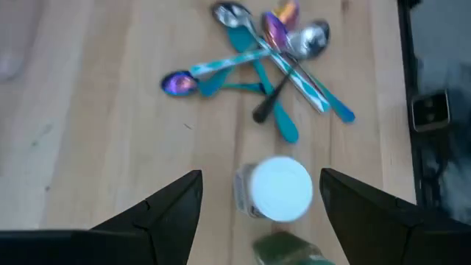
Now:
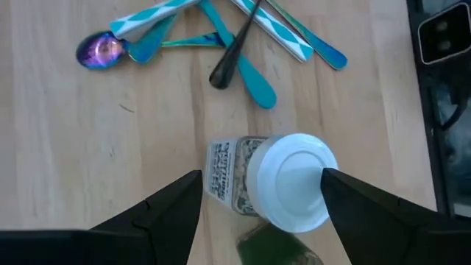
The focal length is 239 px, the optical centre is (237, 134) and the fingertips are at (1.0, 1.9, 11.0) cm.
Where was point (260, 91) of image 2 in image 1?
[287, 129]
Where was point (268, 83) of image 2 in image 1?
[293, 124]
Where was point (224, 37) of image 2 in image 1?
[266, 87]
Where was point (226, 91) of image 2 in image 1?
[262, 125]
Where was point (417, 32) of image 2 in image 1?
[411, 105]
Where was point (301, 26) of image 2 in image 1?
[323, 88]
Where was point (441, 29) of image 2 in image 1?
[428, 106]
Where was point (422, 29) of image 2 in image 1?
[415, 104]
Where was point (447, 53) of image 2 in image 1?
[432, 122]
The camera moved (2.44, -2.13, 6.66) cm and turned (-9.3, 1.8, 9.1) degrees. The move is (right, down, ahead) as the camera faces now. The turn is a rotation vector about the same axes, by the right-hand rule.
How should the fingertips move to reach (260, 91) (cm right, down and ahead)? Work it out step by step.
In image 1: (287, 129)
Lens distortion: small
Without the rotation = (287, 129) rotated by (9.3, -1.8, -9.1) degrees = (276, 83)
Shift in x = 276 − 260 = 16 px
Pixels from centre = 276 − 237 = 39 px
Depth = (focal length × move right − pixels from centre × move ahead) ÷ shift = (239 × 2.44 − 39 × 6.66) ÷ 16 = (583.16 − 259.74) ÷ 16 = 323.42 ÷ 16 = 20.2 cm
Right of the camera = (x − centre x) × depth ÷ focal length = (260 − 237) × 20.2 ÷ 239 = 1.9 cm
Down from the camera = (y − centre y) × depth ÷ focal length = (91 − 134) × 20.2 ÷ 239 = -3.6 cm
From the fingertips = (right, down, depth) − fingertips = (1.9, -3.6, 20.2) − (1.0, 1.9, 11.0) = (0.9, -5.5, 9.2) cm
Is that point where the fingertips would close? no
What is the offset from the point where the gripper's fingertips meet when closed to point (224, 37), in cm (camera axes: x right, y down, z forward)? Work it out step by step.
In image 1: (266, 87)
Lens distortion: small
Without the rotation = (266, 87) rotated by (9.3, -1.8, -9.1) degrees = (248, 42)
Shift in x = 248 − 224 = 24 px
Pixels from centre = 248 − 237 = 11 px
Depth = (focal length × move right − pixels from centre × move ahead) ÷ shift = (239 × 2.44 − 11 × 6.66) ÷ 24 = (583.16 − 73.26) ÷ 24 = 509.9 ÷ 24 = 21.2 cm
Right of the camera = (x − centre x) × depth ÷ focal length = (224 − 237) × 21.2 ÷ 239 = -1.2 cm
Down from the camera = (y − centre y) × depth ÷ focal length = (37 − 134) × 21.2 ÷ 239 = -8.6 cm
From the fingertips = (right, down, depth) − fingertips = (-1.2, -8.6, 21.2) − (1.0, 1.9, 11.0) = (-2.2, -10.5, 10.2) cm
Is that point where the fingertips would close? no
